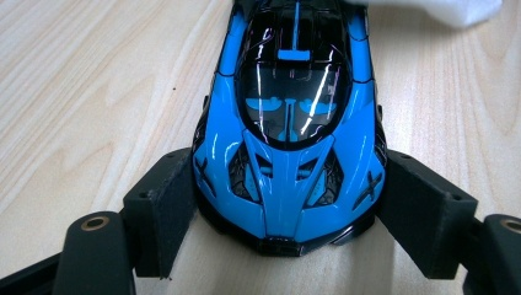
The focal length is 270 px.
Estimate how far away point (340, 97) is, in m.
0.087
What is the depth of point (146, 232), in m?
0.062
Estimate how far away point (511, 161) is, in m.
0.109
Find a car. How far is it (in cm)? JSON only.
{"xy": [290, 150], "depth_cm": 8.2}
